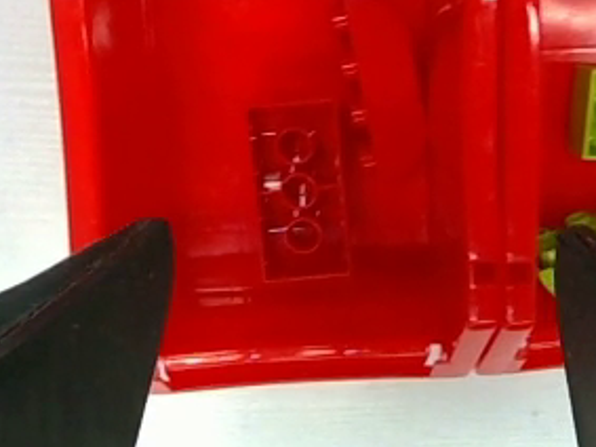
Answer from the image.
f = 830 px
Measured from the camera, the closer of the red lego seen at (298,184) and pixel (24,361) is pixel (24,361).
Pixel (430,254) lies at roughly 30.2 cm from the camera.
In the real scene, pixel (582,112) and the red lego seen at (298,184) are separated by 10.4 cm, point to point.
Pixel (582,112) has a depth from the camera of 27.6 cm.
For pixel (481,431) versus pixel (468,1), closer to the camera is pixel (468,1).
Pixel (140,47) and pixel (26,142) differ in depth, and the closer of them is pixel (140,47).
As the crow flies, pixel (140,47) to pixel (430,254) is 12.5 cm.
